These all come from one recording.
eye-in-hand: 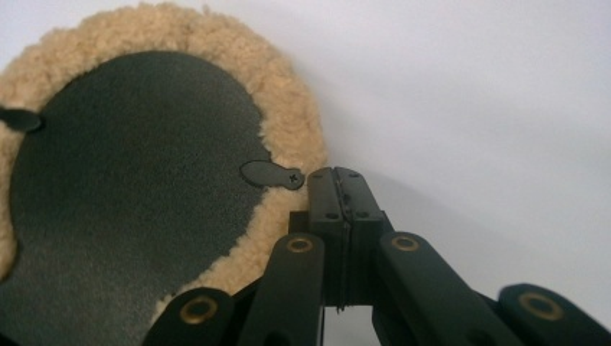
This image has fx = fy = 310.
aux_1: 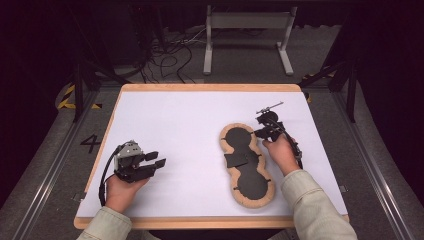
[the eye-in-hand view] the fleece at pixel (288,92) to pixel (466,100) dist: 82 millimetres
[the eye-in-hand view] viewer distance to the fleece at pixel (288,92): 120 millimetres
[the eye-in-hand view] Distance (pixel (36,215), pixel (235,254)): 76 millimetres
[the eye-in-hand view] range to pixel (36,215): 116 millimetres
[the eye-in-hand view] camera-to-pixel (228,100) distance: 123 millimetres
